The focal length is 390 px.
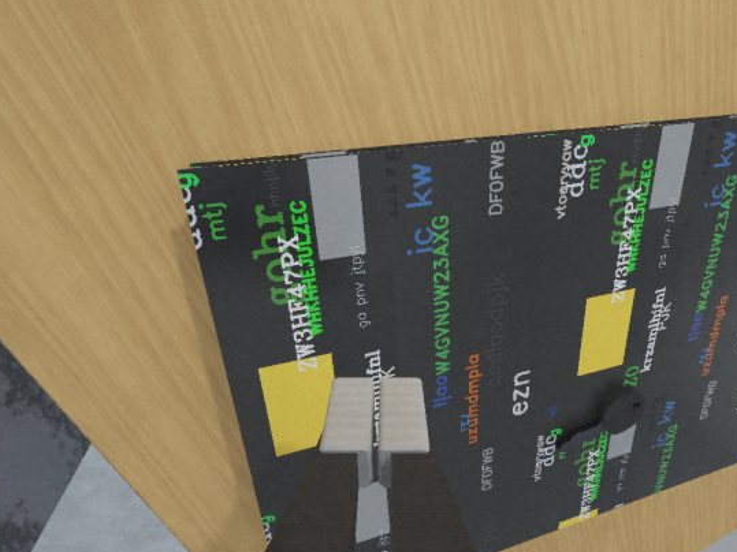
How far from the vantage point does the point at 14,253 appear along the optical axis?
99 mm

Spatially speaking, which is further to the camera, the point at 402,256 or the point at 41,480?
the point at 41,480

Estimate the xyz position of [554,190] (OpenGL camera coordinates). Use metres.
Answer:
(0.055, 0.025, -0.110)

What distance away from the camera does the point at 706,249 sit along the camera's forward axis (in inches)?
5.28

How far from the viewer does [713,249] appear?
0.443ft

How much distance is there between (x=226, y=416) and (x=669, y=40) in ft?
0.625

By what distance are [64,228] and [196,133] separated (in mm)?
41

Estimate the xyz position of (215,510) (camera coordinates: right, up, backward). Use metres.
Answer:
(-0.054, -0.082, -0.143)

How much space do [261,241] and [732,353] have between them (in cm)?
19.5

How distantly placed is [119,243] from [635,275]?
0.524 feet

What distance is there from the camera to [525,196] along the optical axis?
4.28 inches

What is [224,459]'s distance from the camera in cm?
13.6

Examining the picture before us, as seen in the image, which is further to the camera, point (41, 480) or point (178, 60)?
point (41, 480)

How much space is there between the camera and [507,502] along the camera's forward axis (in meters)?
0.156

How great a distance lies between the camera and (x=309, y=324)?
0.107 meters

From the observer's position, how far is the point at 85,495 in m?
0.960
